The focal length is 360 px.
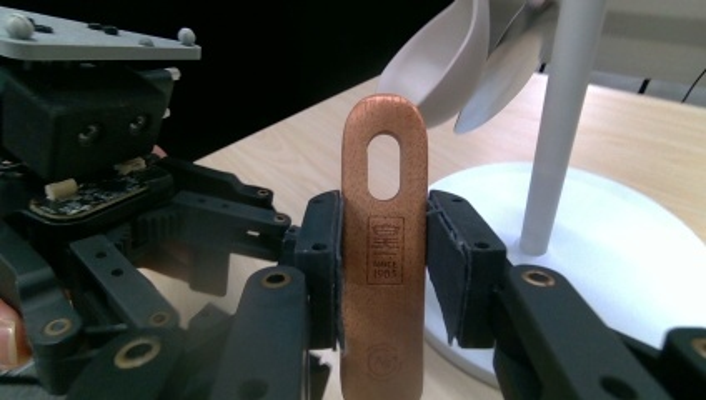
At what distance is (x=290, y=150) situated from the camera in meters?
0.45

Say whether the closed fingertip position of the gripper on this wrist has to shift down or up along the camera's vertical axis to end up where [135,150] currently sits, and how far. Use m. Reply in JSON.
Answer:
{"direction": "up", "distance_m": 0.027}

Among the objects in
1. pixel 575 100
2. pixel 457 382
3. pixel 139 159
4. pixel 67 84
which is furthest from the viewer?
pixel 457 382

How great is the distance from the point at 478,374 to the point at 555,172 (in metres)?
0.12

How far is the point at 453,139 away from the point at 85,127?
0.35 meters

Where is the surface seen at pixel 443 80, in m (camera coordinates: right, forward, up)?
(0.039, 0.155, 0.051)

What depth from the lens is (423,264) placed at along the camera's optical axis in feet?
0.30

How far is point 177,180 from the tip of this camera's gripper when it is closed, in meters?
0.11

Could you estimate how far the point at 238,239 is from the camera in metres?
0.15

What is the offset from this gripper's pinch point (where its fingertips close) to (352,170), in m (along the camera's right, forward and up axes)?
(-0.009, -0.019, 0.014)

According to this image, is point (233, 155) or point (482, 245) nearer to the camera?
point (482, 245)

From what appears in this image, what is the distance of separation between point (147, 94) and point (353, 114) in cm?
9.5

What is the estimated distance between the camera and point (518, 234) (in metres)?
0.27

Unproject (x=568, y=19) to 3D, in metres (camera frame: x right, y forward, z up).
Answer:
(0.098, 0.163, 0.082)

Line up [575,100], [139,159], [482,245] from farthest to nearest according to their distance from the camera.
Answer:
1. [575,100]
2. [139,159]
3. [482,245]

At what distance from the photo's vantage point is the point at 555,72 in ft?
0.59

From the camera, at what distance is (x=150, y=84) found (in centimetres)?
14.8

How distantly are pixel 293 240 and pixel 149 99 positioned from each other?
0.08 meters

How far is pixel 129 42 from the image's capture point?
136 mm

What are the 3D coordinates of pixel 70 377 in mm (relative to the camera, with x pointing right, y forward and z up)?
(-70, 90, -44)

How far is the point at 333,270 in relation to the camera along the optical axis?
7.1cm

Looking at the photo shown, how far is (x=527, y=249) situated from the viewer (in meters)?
0.26

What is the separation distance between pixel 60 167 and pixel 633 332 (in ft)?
0.94

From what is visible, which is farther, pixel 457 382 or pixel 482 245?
pixel 457 382

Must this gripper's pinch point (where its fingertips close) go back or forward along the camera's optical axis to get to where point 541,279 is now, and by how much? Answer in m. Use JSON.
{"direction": "back", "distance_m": 0.044}

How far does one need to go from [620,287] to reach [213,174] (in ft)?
0.82
